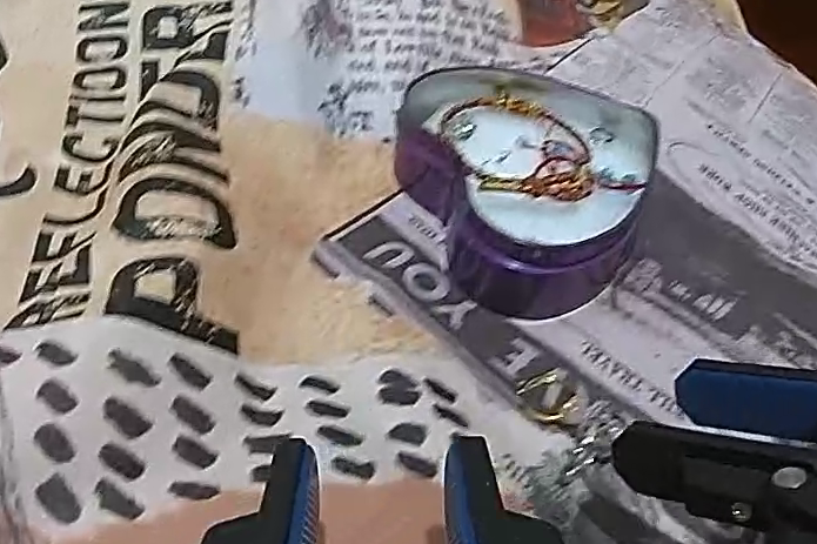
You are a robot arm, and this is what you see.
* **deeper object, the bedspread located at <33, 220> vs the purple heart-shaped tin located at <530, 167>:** the purple heart-shaped tin
